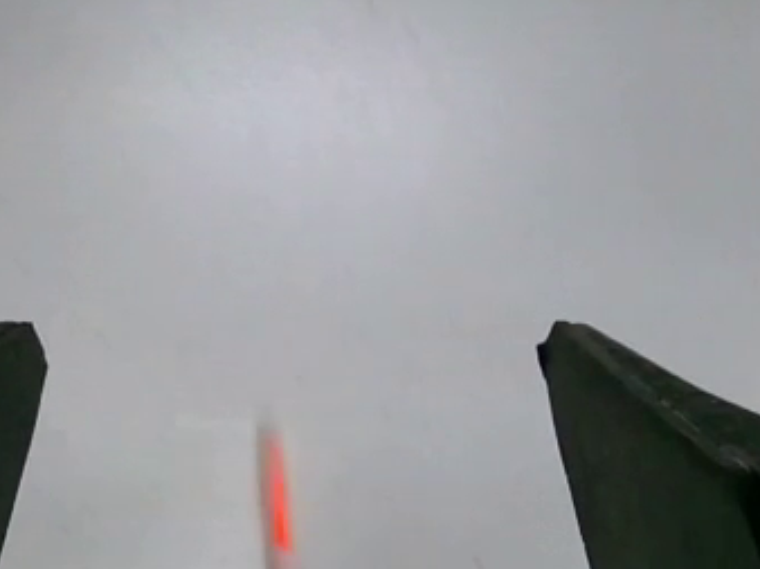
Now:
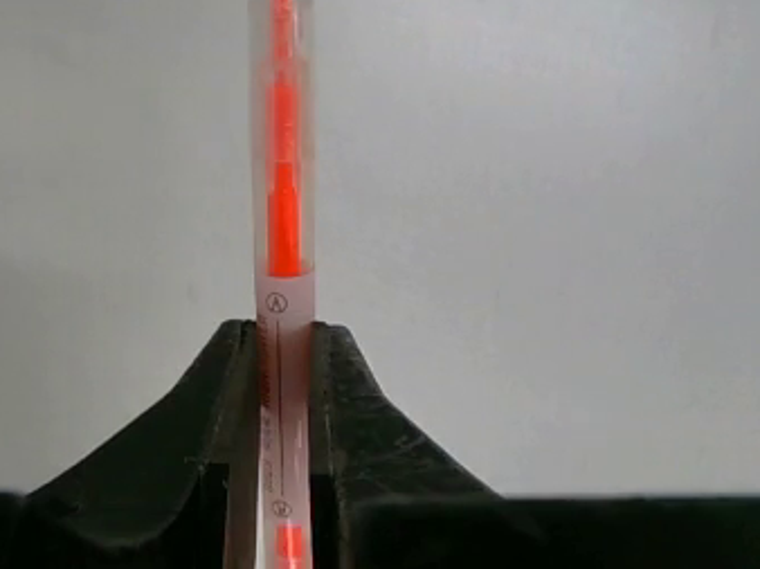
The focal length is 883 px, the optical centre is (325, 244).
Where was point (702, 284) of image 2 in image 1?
[431, 231]
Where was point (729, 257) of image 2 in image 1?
[445, 209]
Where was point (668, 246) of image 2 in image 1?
[400, 208]
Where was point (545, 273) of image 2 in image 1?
[317, 243]
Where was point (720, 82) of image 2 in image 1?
[404, 90]
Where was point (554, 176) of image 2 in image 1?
[306, 174]
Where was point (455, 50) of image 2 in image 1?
[216, 99]
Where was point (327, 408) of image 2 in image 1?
on the gripper
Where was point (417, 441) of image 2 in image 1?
on the gripper
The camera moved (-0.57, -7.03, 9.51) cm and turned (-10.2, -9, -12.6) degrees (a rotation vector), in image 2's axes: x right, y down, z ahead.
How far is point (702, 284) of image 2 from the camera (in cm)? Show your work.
In image 1: (431, 231)
Lens distortion: small
With the camera's turn undone = (431, 231) rotated by (10.2, 9, 12.6) degrees = (596, 110)
Parallax in y = 110 - 284 = -174 px
Pixels from centre = 110 - 244 = -134 px
Depth = (focal length * move down - pixels from centre * move ahead) / parallax = (883 * (-7.03) - (-134) * 9.51) / (-174) = (-6207.49 - (-1274.34)) / (-174) = -4933.15 / (-174) = 28.4 cm
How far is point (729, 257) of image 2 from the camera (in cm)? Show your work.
In image 1: (445, 209)
Lens distortion: small
With the camera's turn undone = (445, 209) rotated by (10.2, 9, 12.6) degrees = (617, 90)
Parallax in y = 90 - 257 = -167 px
Pixels from centre = 90 - 244 = -154 px
Depth = (focal length * move down - pixels from centre * move ahead) / parallax = (883 * (-7.03) - (-154) * 9.51) / (-167) = (-6207.49 - (-1464.54)) / (-167) = -4742.95 / (-167) = 28.4 cm
